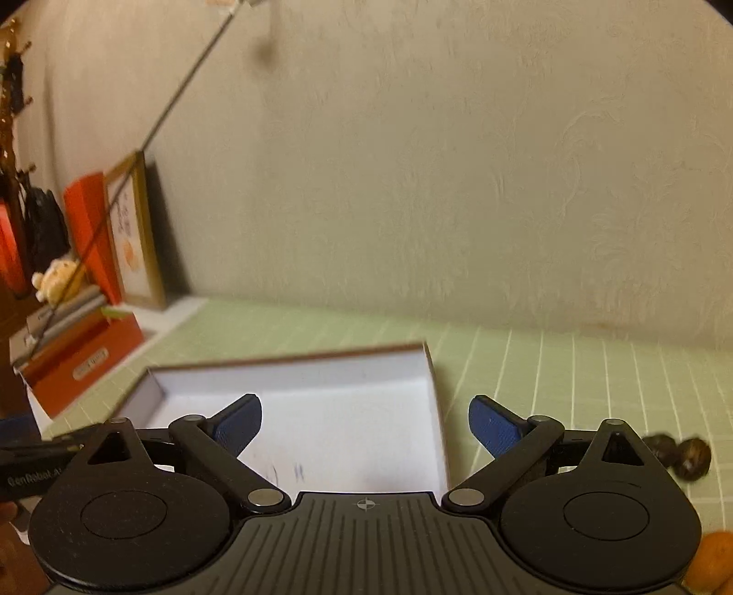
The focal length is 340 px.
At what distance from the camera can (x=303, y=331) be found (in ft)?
1.482

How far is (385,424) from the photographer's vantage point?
290 millimetres

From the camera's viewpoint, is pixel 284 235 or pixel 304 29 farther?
pixel 284 235

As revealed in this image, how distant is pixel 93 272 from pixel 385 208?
34.07 inches

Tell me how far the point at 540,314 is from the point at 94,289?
101.8 cm

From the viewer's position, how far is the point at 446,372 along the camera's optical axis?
1.114 ft

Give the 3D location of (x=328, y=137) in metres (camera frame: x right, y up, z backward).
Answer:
(-0.048, 0.225, -0.391)

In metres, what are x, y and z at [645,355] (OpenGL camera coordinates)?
(0.308, -0.045, -0.284)

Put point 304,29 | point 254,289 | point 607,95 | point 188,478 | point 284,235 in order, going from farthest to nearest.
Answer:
point 254,289, point 284,235, point 304,29, point 607,95, point 188,478

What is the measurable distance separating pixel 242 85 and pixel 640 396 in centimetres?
62.8

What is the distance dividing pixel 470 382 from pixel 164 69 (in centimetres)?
72.5

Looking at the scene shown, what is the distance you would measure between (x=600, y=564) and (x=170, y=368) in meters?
0.421

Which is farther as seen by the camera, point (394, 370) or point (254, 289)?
point (254, 289)

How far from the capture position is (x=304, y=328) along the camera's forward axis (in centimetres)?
45.8

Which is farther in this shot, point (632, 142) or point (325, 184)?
point (325, 184)

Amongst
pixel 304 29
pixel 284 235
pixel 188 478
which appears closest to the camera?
pixel 188 478

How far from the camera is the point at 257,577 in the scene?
0.121 feet

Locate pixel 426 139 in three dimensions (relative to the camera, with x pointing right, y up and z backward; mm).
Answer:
(67, 195, -342)

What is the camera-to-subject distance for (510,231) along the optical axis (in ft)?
1.153

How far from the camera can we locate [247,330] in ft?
1.588

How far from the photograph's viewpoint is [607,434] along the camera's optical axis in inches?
2.82

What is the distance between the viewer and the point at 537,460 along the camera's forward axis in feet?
0.223

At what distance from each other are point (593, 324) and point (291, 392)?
1.175ft
